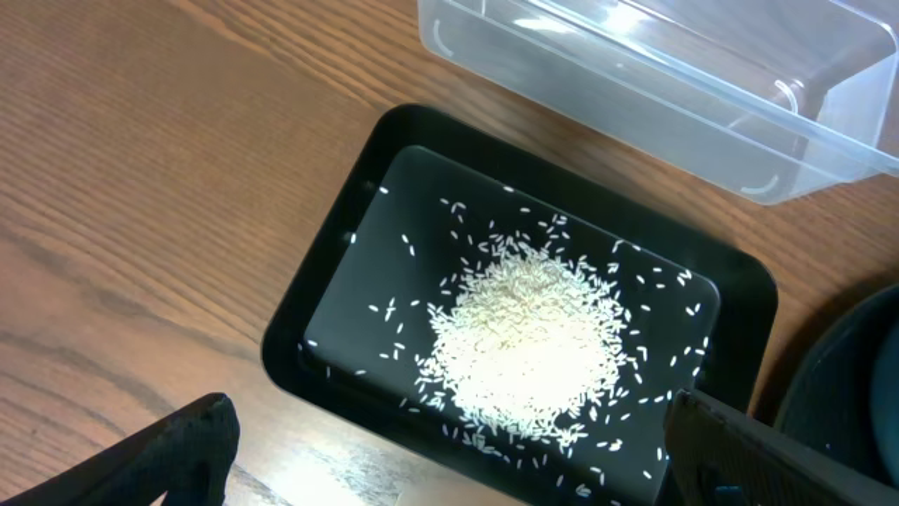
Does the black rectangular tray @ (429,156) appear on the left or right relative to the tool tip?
left

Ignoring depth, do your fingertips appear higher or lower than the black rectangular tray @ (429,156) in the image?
lower

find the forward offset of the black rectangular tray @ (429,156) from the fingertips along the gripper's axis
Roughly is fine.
10in

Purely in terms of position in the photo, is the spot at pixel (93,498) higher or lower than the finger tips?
lower

